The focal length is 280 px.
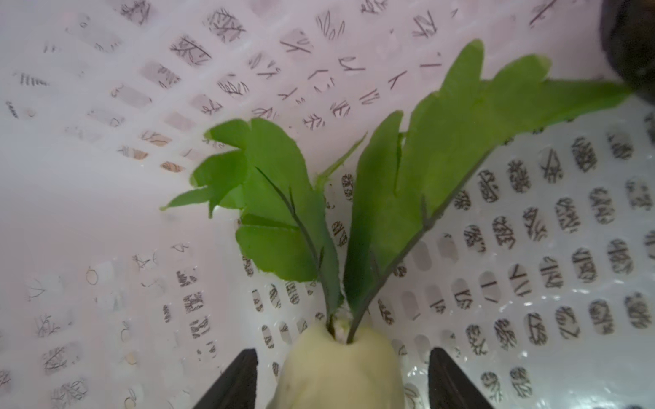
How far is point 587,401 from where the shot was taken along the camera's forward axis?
0.292 feet

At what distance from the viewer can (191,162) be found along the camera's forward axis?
4.15 inches

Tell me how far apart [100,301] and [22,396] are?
27mm

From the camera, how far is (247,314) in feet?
0.444

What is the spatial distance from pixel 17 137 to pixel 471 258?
0.453ft

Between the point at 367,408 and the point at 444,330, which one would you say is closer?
the point at 367,408

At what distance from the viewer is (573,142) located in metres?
0.087

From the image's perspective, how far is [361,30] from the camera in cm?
7.0

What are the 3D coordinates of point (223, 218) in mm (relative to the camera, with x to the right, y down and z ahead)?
(-49, 6, 137)

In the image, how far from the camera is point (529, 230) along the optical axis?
9.3 cm

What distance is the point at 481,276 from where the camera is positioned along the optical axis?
99mm

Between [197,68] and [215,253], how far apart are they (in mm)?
86

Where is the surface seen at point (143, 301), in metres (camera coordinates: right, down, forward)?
(-0.070, 0.035, 0.113)

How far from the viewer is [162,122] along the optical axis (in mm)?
85

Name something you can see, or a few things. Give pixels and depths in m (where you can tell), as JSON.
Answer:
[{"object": "white mesh basket", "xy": [600, 221]}, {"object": "white radish", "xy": [333, 396], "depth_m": 0.082}]

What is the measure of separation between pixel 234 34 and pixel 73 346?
0.103 m

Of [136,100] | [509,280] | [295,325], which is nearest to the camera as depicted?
[136,100]

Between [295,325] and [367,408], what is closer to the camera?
[367,408]
